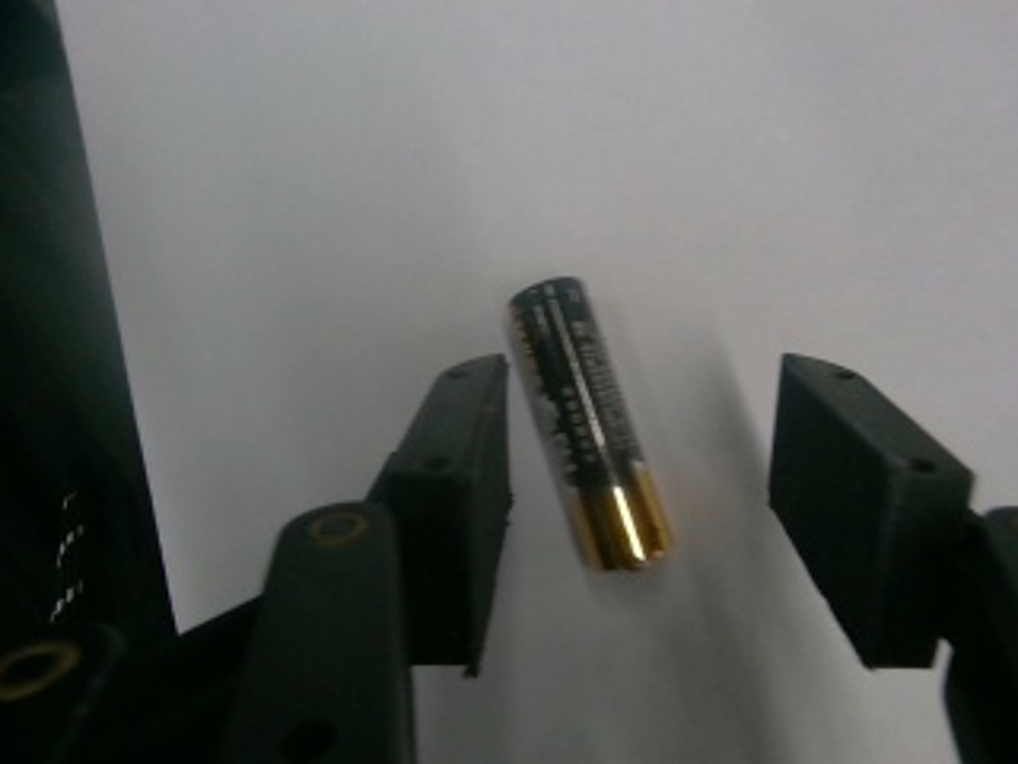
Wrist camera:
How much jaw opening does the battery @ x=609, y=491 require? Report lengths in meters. Best guess: 0.014 meters.
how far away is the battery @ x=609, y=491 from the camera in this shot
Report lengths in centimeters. That's 11.1 centimeters.
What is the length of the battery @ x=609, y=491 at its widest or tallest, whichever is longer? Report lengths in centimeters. Roughly 4.9 centimeters.
